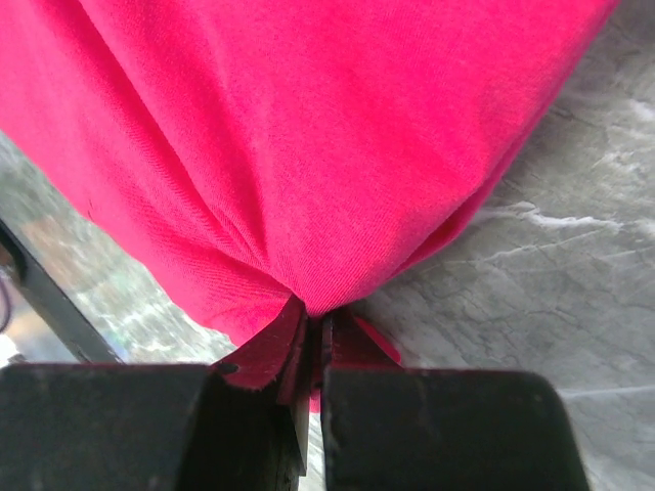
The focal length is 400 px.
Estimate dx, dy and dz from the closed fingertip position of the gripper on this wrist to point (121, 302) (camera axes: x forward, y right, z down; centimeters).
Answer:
(15.7, -15.9, 2.7)

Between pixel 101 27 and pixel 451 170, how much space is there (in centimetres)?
12.2

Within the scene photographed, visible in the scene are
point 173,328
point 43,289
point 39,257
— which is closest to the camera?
point 173,328

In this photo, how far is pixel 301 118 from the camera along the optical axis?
11.0cm

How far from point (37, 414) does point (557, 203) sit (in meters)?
0.10

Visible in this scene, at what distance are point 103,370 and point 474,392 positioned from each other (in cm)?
3.1

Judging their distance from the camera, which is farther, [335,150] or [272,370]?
[335,150]

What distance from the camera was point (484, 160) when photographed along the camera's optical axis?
90mm

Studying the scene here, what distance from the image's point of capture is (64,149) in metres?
0.17

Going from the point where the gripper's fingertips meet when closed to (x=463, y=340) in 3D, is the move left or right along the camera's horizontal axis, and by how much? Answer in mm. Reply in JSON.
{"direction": "right", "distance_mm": 46}

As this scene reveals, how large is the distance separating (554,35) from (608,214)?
0.04 metres

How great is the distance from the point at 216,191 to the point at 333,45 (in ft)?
0.19

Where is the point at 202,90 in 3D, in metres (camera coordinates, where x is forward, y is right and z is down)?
(0.126, -0.042, -0.048)

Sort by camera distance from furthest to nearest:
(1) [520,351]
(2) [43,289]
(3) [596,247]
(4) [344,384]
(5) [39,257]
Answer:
(2) [43,289]
(5) [39,257]
(1) [520,351]
(3) [596,247]
(4) [344,384]

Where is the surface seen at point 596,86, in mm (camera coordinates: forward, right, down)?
(79, 52, -31)

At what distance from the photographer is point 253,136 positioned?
12.2 centimetres

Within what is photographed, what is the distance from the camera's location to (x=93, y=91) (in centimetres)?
14.5

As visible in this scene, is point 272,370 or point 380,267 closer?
point 272,370

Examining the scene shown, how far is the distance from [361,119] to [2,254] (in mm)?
498

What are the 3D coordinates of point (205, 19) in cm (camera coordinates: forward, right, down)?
(11.6, -3.8, -6.5)

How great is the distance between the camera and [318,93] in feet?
0.34

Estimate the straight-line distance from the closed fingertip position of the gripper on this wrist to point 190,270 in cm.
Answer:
5.0

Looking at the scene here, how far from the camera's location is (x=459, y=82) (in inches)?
3.44

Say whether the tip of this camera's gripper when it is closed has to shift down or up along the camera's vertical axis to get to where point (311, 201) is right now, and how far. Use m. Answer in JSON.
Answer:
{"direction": "up", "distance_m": 0.031}

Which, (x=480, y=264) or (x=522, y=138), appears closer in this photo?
(x=522, y=138)

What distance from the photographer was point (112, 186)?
155mm

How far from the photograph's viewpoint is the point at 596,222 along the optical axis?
0.295 feet
